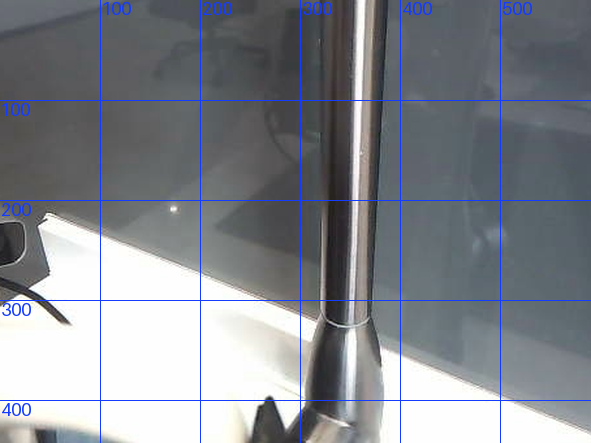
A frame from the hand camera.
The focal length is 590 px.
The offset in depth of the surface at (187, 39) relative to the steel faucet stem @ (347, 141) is 120 millimeters.
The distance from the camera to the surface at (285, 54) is 316 millimeters.
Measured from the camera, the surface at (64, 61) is 415 millimeters away.
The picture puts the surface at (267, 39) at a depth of 318 millimeters.
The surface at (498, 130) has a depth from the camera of 273 millimeters.
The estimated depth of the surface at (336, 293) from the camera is 272 millimeters.
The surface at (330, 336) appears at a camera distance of 286 millimeters.
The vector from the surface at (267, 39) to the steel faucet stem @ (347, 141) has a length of 118 millimeters.
